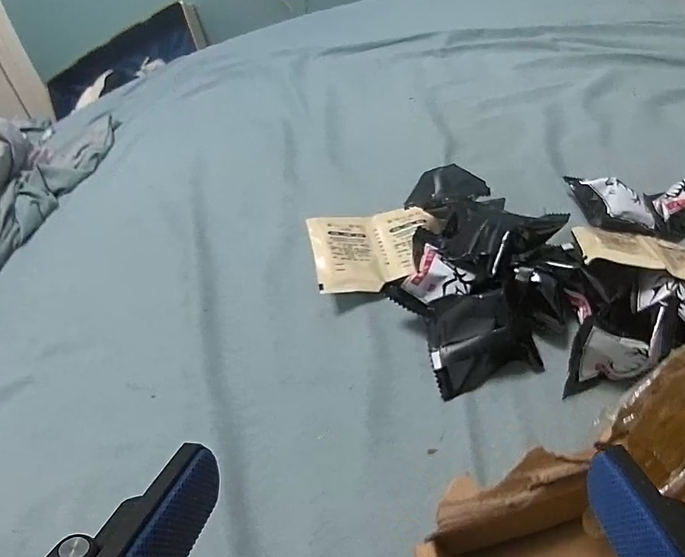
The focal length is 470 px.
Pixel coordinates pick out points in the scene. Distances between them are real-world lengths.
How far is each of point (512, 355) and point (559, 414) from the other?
0.04 meters

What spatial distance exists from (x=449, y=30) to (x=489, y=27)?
0.05 meters

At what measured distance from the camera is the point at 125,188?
0.51 meters

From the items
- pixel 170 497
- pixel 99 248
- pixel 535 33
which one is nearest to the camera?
pixel 170 497

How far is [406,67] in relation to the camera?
0.52m

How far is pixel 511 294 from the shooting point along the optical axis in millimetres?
237

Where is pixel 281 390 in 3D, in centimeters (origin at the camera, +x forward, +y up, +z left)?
(27.2, -6.5, 3.6)

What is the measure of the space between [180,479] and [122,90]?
0.94m

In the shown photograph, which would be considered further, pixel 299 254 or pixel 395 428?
pixel 299 254

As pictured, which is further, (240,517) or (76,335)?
(76,335)

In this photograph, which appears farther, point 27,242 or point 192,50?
point 192,50

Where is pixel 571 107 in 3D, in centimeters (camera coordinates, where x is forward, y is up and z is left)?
(38.9, 16.6, -21.0)

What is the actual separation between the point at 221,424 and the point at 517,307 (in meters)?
0.18

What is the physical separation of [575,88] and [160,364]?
0.45 meters

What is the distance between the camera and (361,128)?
0.44 metres

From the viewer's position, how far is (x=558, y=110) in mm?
390

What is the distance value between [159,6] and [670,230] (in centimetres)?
179.9

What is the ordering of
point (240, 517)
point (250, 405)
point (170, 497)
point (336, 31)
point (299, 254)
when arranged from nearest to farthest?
point (170, 497)
point (240, 517)
point (250, 405)
point (299, 254)
point (336, 31)

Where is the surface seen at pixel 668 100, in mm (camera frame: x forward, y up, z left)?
(369, 190, -318)

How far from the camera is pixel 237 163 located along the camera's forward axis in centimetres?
46.2

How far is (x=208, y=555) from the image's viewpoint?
21.5cm

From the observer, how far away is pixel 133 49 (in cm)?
145.9

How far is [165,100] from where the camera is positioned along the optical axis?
2.226 feet
